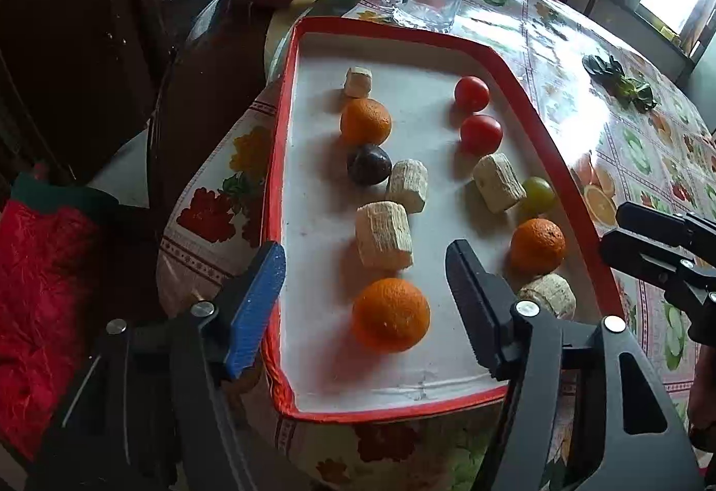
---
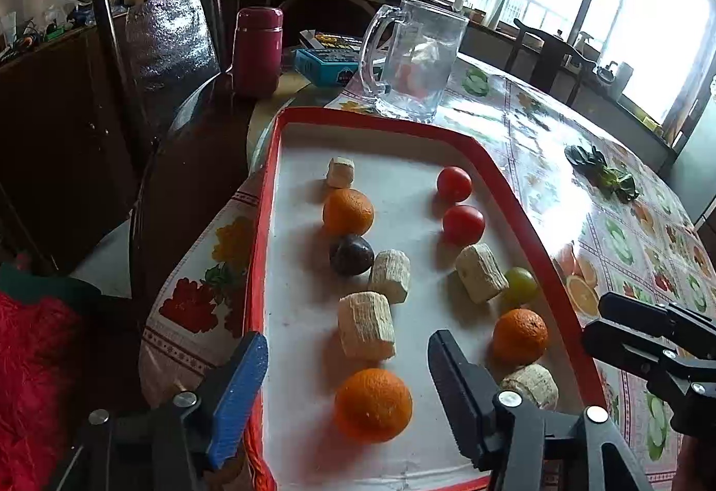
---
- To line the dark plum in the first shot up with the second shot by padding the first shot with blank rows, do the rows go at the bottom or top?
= top
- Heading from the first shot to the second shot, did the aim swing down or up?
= up
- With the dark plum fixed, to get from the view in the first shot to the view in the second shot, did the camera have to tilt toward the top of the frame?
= yes
